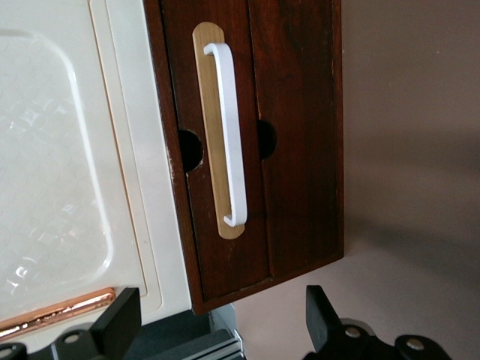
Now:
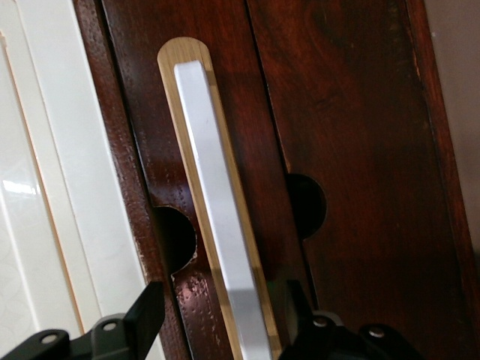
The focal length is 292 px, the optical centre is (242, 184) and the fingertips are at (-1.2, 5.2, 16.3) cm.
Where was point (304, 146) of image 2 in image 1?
[269, 105]
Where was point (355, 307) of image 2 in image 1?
[284, 200]
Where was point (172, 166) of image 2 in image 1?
[194, 104]
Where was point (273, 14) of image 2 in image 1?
[262, 19]
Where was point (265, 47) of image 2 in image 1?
[256, 39]
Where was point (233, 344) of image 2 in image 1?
[219, 218]
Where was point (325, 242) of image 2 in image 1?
[273, 163]
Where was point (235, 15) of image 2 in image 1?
[241, 14]
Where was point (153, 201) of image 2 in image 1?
[180, 125]
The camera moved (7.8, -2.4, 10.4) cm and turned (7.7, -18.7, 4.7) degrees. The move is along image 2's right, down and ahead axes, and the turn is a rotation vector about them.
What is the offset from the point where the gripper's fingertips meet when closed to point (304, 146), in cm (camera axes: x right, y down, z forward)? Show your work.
Same point in image 1: (269, 105)
Lens distortion: small
With the camera's turn undone = (269, 105) rotated by (-7.7, 18.7, -4.7) degrees = (364, 135)
Disparity in x = 364 - 304 = 60 px
Pixels from centre = 364 - 242 = 122 px
Depth = (focal length * move right - pixels from centre * move ahead) / disparity = (292 * 7.8 - 122 * 10.4) / 60 = (2277.6 - 1268.8) / 60 = 1008.8 / 60 = 16.8 cm
Right of the camera = (x - centre x) * depth / focal length = (304 - 242) * 16.8 / 292 = 3.6 cm
Down from the camera = (y - centre y) * depth / focal length = (146 - 184) * 16.8 / 292 = -2.2 cm
Offset = (right, down, depth) - fingertips = (3.6, -2.2, 16.8) - (-1.2, 5.2, 16.3) = (4.8, -7.4, 0.5) cm
Would closing now pinch that exact spot? no
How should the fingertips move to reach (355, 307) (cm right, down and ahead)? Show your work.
Same point in image 1: (284, 200)
Lens distortion: small
With the camera's turn undone = (284, 200) rotated by (-7.7, 18.7, -4.7) degrees = (395, 236)
Disparity in y = 236 - 307 = -71 px
Pixels from centre = 236 - 184 = 52 px
Depth = (focal length * move down - pixels from centre * move ahead) / disparity = (292 * (-2.4) - 52 * 10.4) / (-71) = (-700.8 - 540.8) / (-71) = -1241.6 / (-71) = 17.5 cm
Right of the camera = (x - centre x) * depth / focal length = (355 - 242) * 17.5 / 292 = 6.8 cm
Down from the camera = (y - centre y) * depth / focal length = (307 - 184) * 17.5 / 292 = 7.4 cm
Offset = (right, down, depth) - fingertips = (6.8, 7.4, 17.5) - (-1.2, 5.2, 16.3) = (8.0, 2.2, 1.2) cm
Would closing now pinch that exact spot? no
